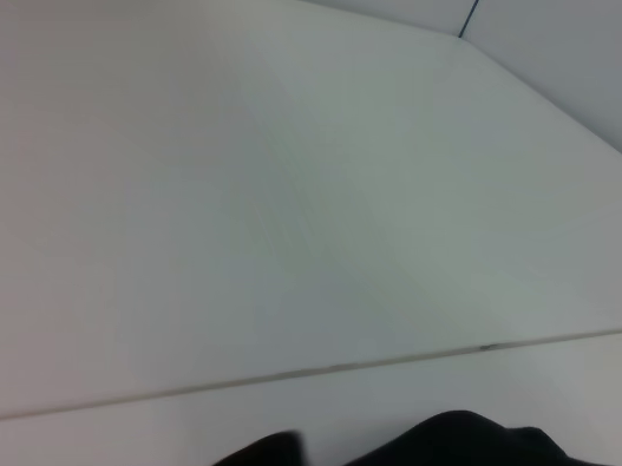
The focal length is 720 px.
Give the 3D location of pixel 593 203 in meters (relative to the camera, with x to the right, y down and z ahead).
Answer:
(0.263, -0.027, 0.675)

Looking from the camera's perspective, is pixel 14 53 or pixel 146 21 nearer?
pixel 14 53

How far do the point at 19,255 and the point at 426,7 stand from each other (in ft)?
2.56

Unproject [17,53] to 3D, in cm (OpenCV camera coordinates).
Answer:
(-20.3, -12.4, 50.5)

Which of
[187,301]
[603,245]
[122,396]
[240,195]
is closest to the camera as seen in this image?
[122,396]

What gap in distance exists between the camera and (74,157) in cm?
42.4

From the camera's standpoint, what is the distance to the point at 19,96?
0.46 meters

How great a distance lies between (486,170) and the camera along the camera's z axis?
2.120 ft

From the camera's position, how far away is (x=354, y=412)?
13.10 inches

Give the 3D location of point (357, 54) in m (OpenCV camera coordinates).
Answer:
(0.050, -0.195, 0.789)

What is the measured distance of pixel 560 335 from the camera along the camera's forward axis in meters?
0.46

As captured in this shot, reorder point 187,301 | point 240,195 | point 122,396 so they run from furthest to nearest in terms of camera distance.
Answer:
point 240,195, point 187,301, point 122,396

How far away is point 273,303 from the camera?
378 mm

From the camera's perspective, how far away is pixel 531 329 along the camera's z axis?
1.472 ft

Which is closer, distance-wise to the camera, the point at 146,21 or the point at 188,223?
the point at 188,223

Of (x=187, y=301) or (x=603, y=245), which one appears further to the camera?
(x=603, y=245)

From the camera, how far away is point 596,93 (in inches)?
34.69

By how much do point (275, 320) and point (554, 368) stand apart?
0.17 m

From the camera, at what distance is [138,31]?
61.8 centimetres

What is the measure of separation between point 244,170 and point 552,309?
0.742 feet

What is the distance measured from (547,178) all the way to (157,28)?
15.08 inches

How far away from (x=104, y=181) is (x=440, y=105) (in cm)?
43.3

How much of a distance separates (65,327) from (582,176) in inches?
22.44
